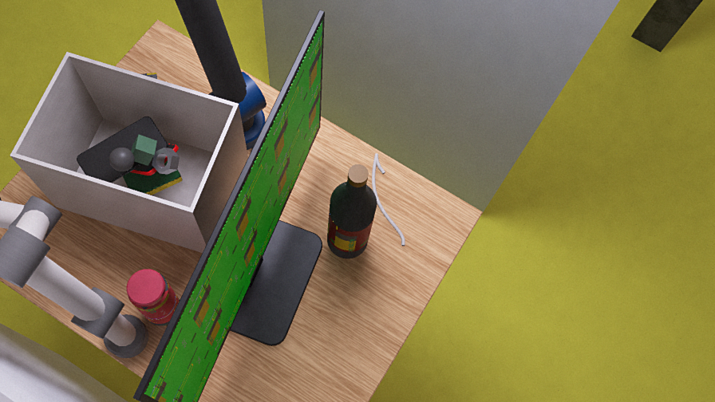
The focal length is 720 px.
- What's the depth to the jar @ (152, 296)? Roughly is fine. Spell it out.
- one hundred eleven centimetres
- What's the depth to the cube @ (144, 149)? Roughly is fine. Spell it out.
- one hundred nineteen centimetres
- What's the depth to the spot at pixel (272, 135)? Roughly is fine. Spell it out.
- ninety-five centimetres
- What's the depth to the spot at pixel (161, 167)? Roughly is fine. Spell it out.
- one hundred twenty-one centimetres
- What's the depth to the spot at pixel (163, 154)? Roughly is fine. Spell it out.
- one hundred twenty-one centimetres
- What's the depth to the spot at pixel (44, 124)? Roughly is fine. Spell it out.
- one hundred seventeen centimetres
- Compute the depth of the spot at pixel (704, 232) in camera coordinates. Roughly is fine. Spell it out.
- two hundred twenty-seven centimetres
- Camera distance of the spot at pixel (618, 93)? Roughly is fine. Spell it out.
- two hundred forty-four centimetres
